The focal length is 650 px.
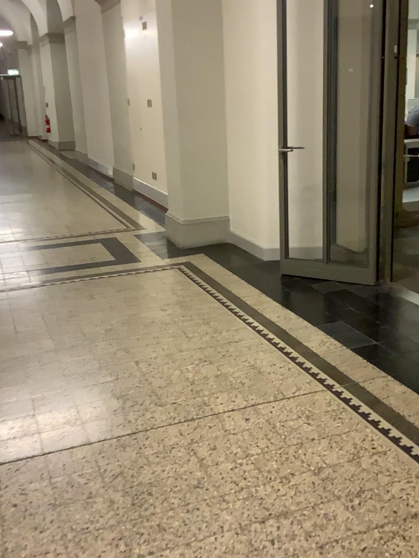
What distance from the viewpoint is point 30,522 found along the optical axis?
2.46 metres

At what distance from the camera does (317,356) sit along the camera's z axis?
12.5 ft

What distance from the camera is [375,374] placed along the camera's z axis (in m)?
3.51

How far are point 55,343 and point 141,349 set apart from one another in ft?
1.86

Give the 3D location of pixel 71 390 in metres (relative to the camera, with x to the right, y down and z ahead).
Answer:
(-0.73, 0.58, 3.49)

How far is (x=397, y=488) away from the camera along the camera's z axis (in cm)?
254

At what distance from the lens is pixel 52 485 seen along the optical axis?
268 cm

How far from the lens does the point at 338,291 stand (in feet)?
16.1

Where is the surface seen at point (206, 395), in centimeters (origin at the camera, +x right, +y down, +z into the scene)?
(-1, 60, 338)

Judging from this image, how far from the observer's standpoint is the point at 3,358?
3.93 metres

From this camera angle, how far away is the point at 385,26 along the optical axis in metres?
4.51

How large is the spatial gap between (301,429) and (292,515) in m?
0.62

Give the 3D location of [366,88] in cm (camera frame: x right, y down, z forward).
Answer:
(117, -142, 475)

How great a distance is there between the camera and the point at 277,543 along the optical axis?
228 cm
